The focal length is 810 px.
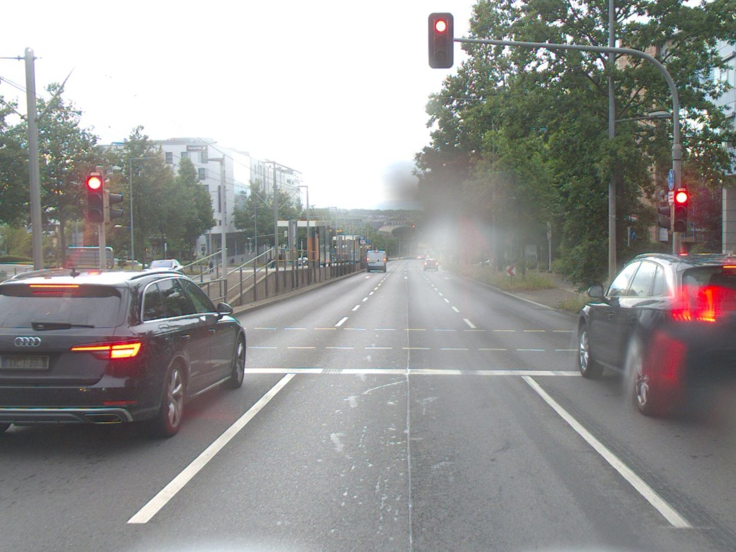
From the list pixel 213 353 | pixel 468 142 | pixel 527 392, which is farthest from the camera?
pixel 468 142

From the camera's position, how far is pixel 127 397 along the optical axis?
6.45m

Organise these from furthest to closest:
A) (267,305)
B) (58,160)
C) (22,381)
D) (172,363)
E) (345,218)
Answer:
(345,218) → (58,160) → (267,305) → (172,363) → (22,381)

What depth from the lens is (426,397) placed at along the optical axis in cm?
934

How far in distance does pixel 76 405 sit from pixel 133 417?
0.43 m

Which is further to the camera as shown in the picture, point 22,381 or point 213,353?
point 213,353

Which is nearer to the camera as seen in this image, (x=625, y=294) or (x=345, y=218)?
(x=625, y=294)

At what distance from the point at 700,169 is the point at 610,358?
15568mm

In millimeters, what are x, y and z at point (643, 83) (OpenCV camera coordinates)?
(7944, -5282, 22917)

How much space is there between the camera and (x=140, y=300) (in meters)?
6.66

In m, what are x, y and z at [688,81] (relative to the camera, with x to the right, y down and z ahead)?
(9.22, -5.33, 22.79)

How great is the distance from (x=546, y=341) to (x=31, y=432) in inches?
432

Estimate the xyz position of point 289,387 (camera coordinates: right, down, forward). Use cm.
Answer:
(-94, 129, 991)

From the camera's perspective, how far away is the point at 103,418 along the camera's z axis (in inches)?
252

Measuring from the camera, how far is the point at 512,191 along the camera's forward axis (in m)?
43.8

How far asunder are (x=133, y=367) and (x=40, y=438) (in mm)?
1006

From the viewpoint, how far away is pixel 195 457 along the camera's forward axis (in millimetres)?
6568

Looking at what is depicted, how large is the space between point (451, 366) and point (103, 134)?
183 ft

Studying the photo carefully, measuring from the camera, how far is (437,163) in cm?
5226

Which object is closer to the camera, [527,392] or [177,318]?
[177,318]

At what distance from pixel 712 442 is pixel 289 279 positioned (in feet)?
100

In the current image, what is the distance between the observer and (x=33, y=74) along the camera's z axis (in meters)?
24.3

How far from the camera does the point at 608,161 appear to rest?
20611mm
